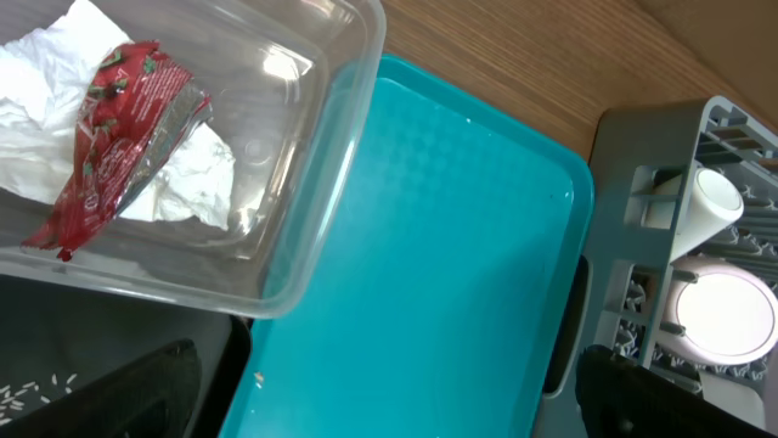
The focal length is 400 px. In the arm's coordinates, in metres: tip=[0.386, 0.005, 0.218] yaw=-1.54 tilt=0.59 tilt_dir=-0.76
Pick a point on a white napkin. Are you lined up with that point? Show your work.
White napkin: at (50, 61)
Where the gripper would land: (287, 270)
Offset right in the image ≈ -0.117 m
Offset up in the image ≈ 0.114 m
Image right, in the arm's axes = (cos(yaw), sin(yaw)) = (cos(-1.54), sin(-1.54)) = (0.031, -1.000)
Image up, in the arm's axes = (-sin(yaw), cos(yaw)) = (1.000, 0.031)
Move = offset right × image right + offset up × image up = -0.117 × (0.031, -1.000) + 0.114 × (1.000, 0.031) = (0.110, 0.121) m
Target = tip + move = (0.386, 0.005) + (0.110, 0.121) = (0.496, 0.126) m
Distance to move = √(0.110² + 0.121²) = 0.164 m
Lined up (within 0.02 m)? 0.164 ≥ 0.02, so no
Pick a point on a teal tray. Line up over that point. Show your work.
Teal tray: at (406, 353)
Where the gripper would land: (287, 270)
Offset right in the image ≈ 0.124 m
Offset up in the image ≈ -0.101 m
Image right, in the arm's axes = (cos(yaw), sin(yaw)) = (cos(-1.54), sin(-1.54)) = (0.031, -1.000)
Image up, in the arm's axes = (-sin(yaw), cos(yaw)) = (1.000, 0.031)
Move = offset right × image right + offset up × image up = 0.124 × (0.031, -1.000) + (-0.101) × (1.000, 0.031) = (-0.097, -0.127) m
Target = tip + move = (0.386, 0.005) + (-0.097, -0.127) = (0.289, -0.122) m
Distance to move = √((-0.097)² + (-0.127)²) = 0.160 m
Lined up already (within 0.02 m)? 0.160 ≥ 0.02, so no
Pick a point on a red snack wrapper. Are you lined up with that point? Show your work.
Red snack wrapper: at (144, 107)
Where the gripper would land: (287, 270)
Offset right in the image ≈ -0.069 m
Offset up in the image ≈ 0.087 m
Image right, in the arm's axes = (cos(yaw), sin(yaw)) = (cos(-1.54), sin(-1.54)) = (0.031, -1.000)
Image up, in the arm's axes = (-sin(yaw), cos(yaw)) = (1.000, 0.031)
Move = offset right × image right + offset up × image up = -0.069 × (0.031, -1.000) + 0.087 × (1.000, 0.031) = (0.085, 0.072) m
Target = tip + move = (0.386, 0.005) + (0.085, 0.072) = (0.471, 0.077) m
Distance to move = √(0.085² + 0.072²) = 0.111 m
Lined up (within 0.02 m)? 0.111 ≥ 0.02, so no
